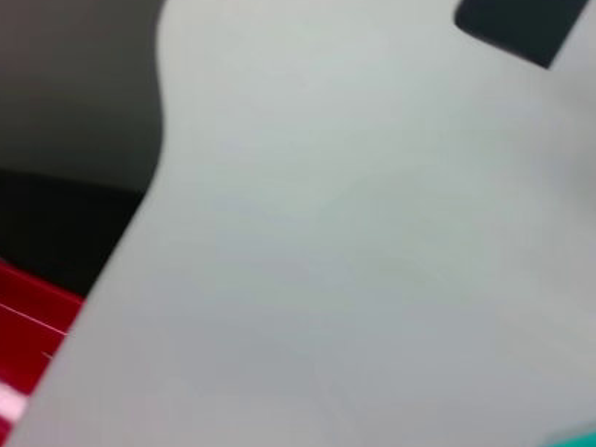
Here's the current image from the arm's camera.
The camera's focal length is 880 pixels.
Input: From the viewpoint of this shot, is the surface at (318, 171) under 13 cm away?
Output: no
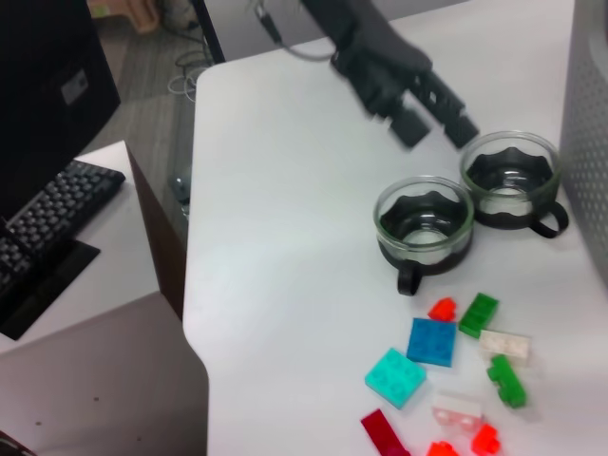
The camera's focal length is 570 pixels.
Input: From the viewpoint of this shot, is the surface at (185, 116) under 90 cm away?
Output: no
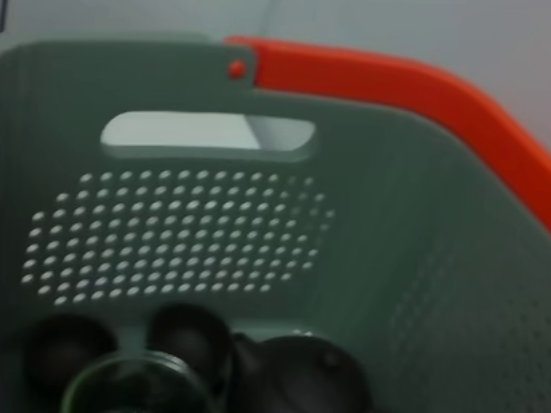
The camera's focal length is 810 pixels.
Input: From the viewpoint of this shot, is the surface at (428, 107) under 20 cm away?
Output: no
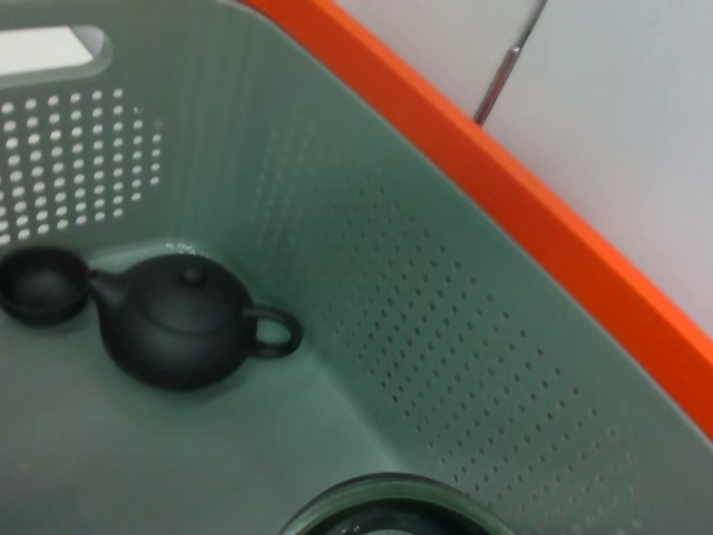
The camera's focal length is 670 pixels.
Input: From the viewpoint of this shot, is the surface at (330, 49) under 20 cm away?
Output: no
